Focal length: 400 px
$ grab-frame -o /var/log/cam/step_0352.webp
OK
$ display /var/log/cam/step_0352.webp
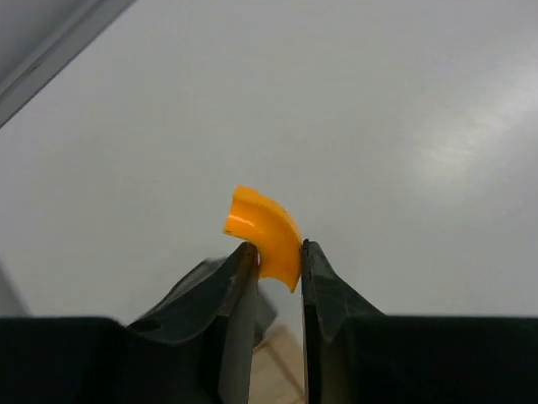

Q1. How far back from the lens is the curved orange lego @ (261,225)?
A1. The curved orange lego @ (261,225) is at a depth of 13.7 centimeters.

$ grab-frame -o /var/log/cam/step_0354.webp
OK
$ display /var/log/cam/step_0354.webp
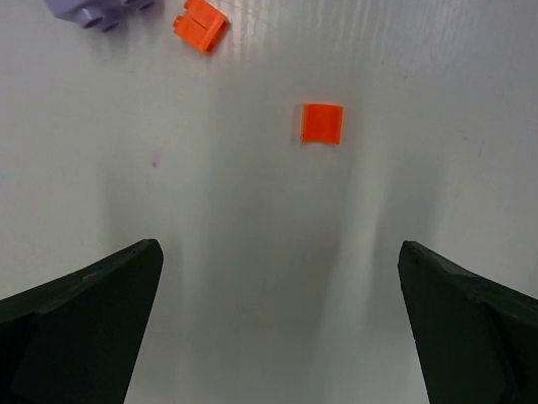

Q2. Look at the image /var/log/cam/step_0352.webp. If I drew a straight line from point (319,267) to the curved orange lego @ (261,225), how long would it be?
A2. Measured point to point, point (319,267) and the curved orange lego @ (261,225) are 3.3 centimeters apart.

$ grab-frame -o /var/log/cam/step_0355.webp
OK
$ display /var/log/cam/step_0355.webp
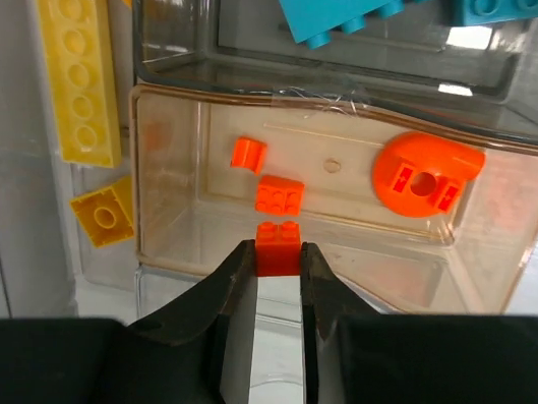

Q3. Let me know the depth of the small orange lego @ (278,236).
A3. The small orange lego @ (278,236) appears at a camera distance of 14.4 centimeters.

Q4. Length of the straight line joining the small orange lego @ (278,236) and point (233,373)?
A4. From the small orange lego @ (278,236) to point (233,373) it is 6.0 centimeters.

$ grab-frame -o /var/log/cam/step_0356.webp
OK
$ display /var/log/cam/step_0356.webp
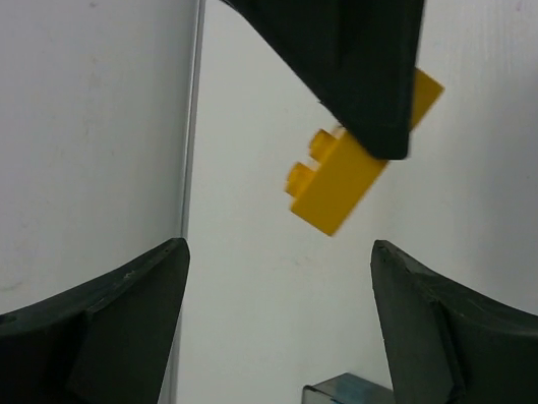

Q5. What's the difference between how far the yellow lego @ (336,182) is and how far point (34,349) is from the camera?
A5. The distance from the camera to the yellow lego @ (336,182) exceeds that to point (34,349) by 6.9 centimeters.

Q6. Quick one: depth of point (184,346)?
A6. In camera coordinates, point (184,346) has a depth of 58.6 centimeters.

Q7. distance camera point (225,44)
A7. In camera coordinates, point (225,44) has a depth of 56.6 centimeters.

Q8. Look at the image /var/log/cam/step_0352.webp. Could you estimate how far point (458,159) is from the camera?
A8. Point (458,159) is at a depth of 32.7 centimeters.

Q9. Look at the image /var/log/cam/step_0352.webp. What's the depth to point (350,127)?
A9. Point (350,127) has a depth from the camera of 35.3 centimeters.

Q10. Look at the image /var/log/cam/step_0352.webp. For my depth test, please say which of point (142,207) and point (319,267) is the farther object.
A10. Between point (142,207) and point (319,267), the greater distance from the camera belongs to point (142,207).

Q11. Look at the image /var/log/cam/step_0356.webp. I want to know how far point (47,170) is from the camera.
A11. The distance between the lens and point (47,170) is 53.5 centimeters.

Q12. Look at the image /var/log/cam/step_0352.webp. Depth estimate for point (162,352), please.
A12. The camera sees point (162,352) at a depth of 4.6 centimeters.

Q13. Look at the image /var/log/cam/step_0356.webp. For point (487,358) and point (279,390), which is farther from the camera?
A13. As for point (487,358) and point (279,390), the farther away is point (279,390).

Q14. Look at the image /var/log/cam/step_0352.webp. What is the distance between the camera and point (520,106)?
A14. The distance from the camera to point (520,106) comes out to 31.3 centimeters.

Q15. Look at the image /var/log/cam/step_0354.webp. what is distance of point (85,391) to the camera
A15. Point (85,391) appears at a camera distance of 10.1 centimeters.

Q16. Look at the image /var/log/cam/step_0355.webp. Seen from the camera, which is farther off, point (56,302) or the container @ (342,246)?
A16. Ranking point (56,302) and the container @ (342,246) by depth, the farther comes out as point (56,302).

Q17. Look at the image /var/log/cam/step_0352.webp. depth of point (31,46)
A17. In camera coordinates, point (31,46) has a depth of 46.9 centimeters.

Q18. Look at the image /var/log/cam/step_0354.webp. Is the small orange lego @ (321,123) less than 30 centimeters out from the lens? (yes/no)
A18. Yes

